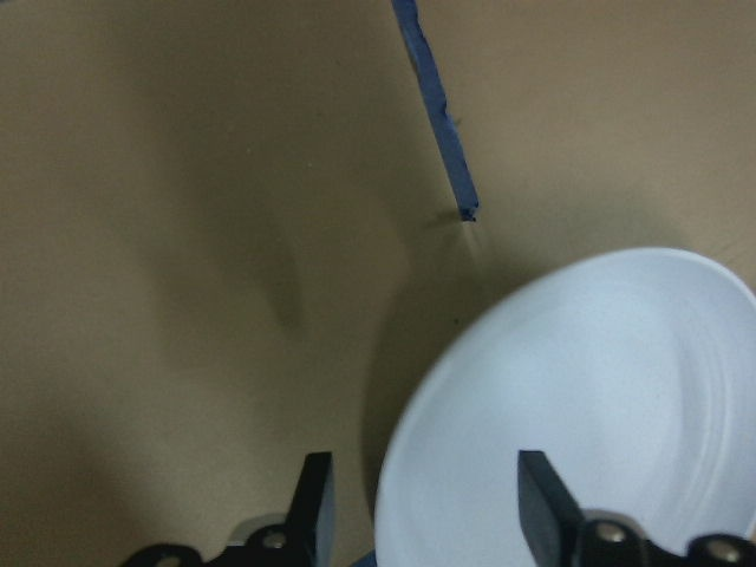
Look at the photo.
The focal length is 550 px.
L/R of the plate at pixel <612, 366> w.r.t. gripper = right
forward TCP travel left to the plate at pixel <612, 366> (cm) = 11
